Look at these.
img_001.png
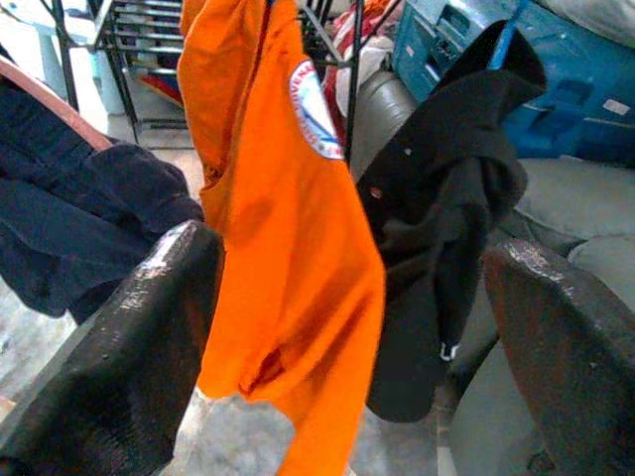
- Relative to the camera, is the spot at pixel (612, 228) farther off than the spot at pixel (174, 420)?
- Yes.
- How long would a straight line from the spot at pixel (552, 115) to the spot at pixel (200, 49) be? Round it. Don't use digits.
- Fifty-four centimetres.
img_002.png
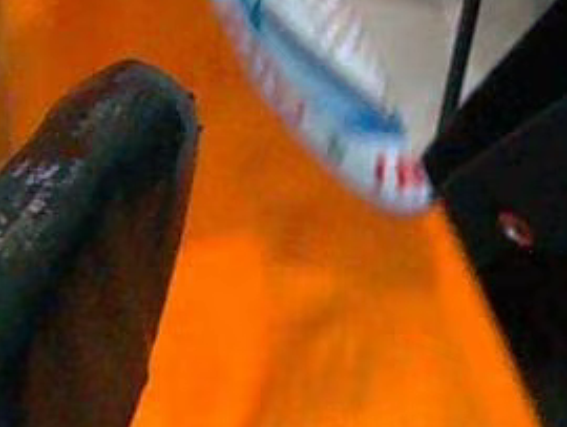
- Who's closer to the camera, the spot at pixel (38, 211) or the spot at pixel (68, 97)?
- The spot at pixel (38, 211).
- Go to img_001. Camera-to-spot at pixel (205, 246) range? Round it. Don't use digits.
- Nine centimetres.
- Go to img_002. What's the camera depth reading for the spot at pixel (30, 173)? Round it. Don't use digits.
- Eight centimetres.
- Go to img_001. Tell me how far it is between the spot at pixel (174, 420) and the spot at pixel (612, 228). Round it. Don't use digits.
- Fifty-five centimetres.
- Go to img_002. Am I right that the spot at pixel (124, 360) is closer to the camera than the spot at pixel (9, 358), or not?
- No.
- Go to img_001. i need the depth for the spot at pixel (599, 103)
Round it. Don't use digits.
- Sixty-one centimetres.
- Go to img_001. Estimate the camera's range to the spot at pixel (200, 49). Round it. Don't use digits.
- Thirty-three centimetres.
